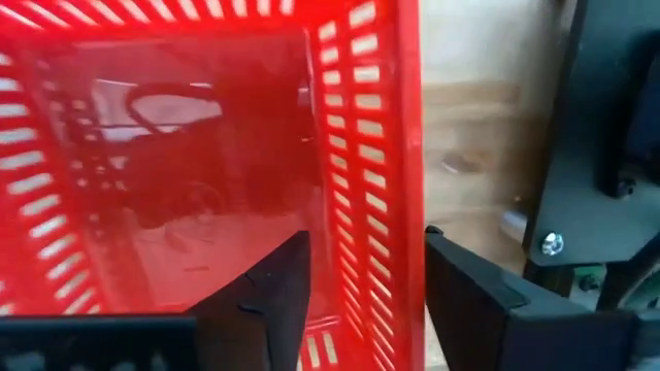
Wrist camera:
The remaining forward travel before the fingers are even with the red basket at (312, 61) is 3.6 cm.
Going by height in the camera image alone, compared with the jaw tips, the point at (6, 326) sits lower.
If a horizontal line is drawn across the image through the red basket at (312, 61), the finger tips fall below it.
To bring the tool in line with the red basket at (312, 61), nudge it left.
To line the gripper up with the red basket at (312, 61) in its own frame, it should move 1.9 cm to the left and 5.6 cm up.
